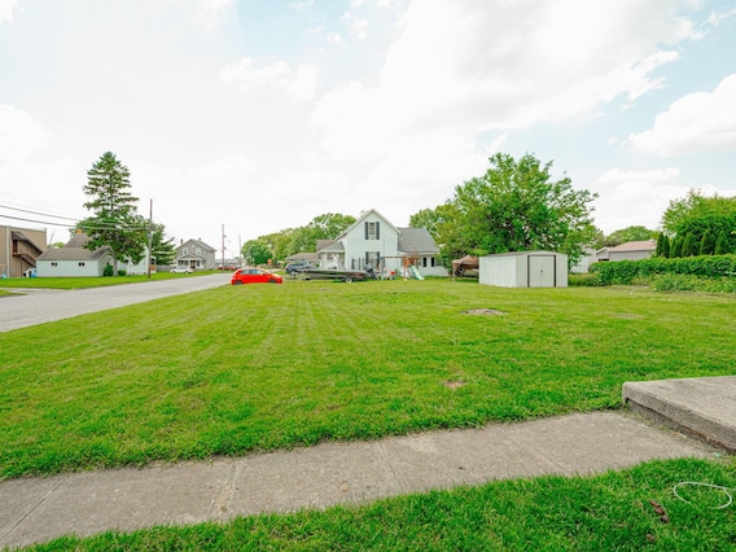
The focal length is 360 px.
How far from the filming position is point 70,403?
356 centimetres

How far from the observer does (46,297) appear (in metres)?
16.0

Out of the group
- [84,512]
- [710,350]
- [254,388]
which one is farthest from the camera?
[710,350]

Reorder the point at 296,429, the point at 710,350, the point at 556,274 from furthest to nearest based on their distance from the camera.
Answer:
the point at 556,274
the point at 710,350
the point at 296,429

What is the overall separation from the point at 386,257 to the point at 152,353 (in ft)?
95.2

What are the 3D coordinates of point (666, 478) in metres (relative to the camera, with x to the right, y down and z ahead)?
(1.90, 1.29, 2.32)

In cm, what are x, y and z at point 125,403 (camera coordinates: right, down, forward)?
(-247, 130, 356)

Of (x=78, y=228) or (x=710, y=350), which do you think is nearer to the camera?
(x=710, y=350)

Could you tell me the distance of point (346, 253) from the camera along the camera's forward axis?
34.2 m

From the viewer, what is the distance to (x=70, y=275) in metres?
42.0

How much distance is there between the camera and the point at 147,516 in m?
2.04

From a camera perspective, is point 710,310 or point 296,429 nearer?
point 296,429

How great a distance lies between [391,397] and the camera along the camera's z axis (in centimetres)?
369

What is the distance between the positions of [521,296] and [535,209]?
1279cm

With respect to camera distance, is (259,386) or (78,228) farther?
(78,228)

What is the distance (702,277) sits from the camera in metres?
17.0

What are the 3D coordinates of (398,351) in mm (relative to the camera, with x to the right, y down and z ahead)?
(460, 1159, 5450)

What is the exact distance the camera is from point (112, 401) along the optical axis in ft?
11.9

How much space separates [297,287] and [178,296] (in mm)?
6774

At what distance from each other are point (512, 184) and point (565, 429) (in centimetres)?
2515

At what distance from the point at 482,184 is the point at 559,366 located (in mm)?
23665

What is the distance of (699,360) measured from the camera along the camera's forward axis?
4.76m

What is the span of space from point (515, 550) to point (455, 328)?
5.53m
